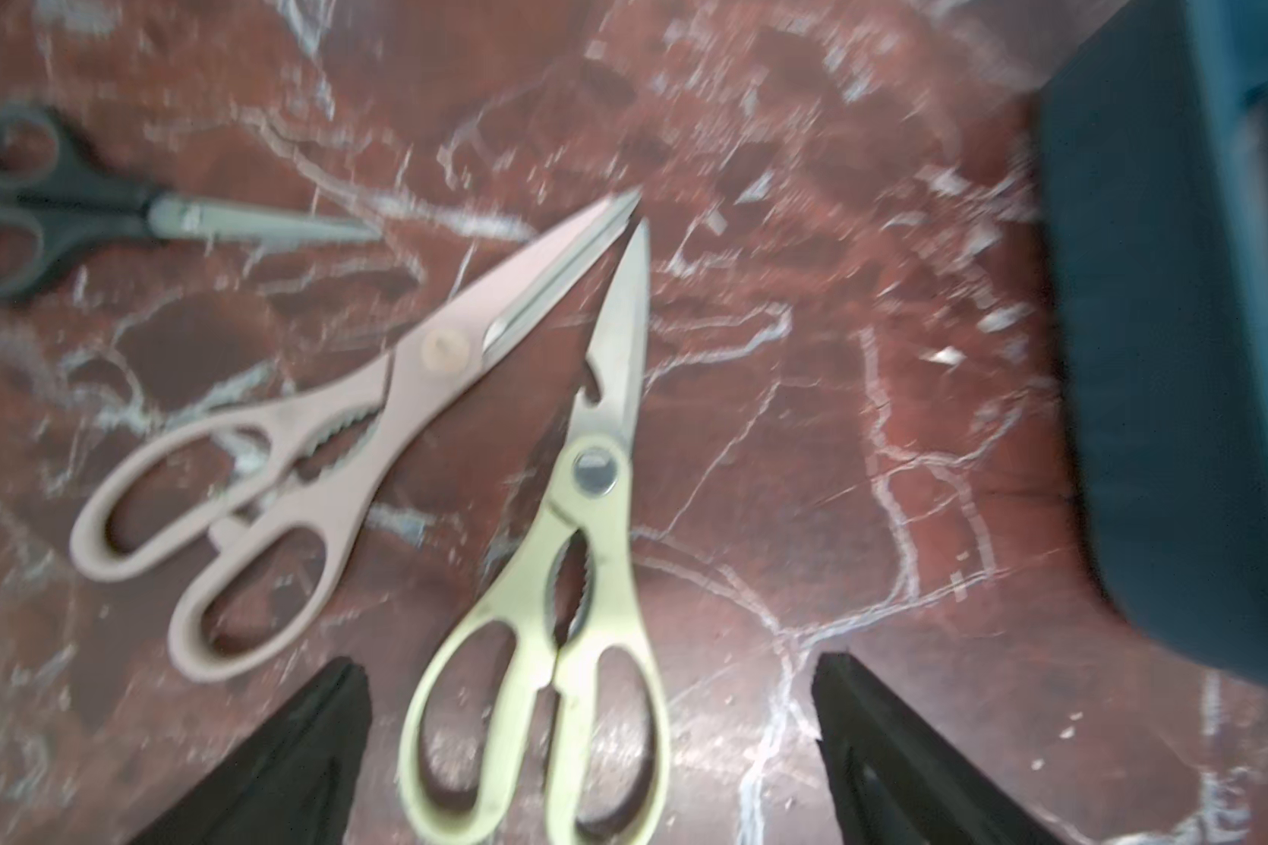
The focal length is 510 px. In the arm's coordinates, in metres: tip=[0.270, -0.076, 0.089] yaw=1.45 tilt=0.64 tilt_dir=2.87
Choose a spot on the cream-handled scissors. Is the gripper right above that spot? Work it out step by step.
Cream-handled scissors: pixel (416, 378)
Going straight down, the gripper lands at: (563, 585)
Offset right in the picture: about -0.050 m
Offset up in the picture: about 0.065 m
Picture right, in the arm's axes = (cos(yaw), sin(yaw)) = (cos(1.45), sin(1.45)) = (0.121, 0.993)
Picture up, in the arm's axes = (-sin(yaw), cos(yaw)) = (-0.993, 0.121)
Move = offset right * picture right + offset up * picture up = -0.050 * (0.121, 0.993) + 0.065 * (-0.993, 0.121) = (-0.071, -0.042) m
Target = tip + move = (0.270, -0.076) + (-0.071, -0.042) = (0.199, -0.118) m
Distance to move = sqrt((-0.071)^2 + (-0.042)^2) = 0.082 m
Lined up (within 0.02 m)? 0.082 >= 0.02, so no
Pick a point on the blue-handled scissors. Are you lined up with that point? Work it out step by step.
Blue-handled scissors: pixel (82, 207)
Going straight down, the gripper lands at: (563, 585)
Offset right in the picture: about -0.161 m
Offset up in the picture: about 0.118 m
Picture right, in the arm's axes = (cos(yaw), sin(yaw)) = (cos(1.45), sin(1.45)) = (0.121, 0.993)
Picture up, in the arm's axes = (-sin(yaw), cos(yaw)) = (-0.993, 0.121)
Move = offset right * picture right + offset up * picture up = -0.161 * (0.121, 0.993) + 0.118 * (-0.993, 0.121) = (-0.137, -0.146) m
Target = tip + move = (0.270, -0.076) + (-0.137, -0.146) = (0.133, -0.222) m
Distance to move = sqrt((-0.137)^2 + (-0.146)^2) = 0.200 m
Lined up (within 0.02 m)? 0.200 >= 0.02, so no
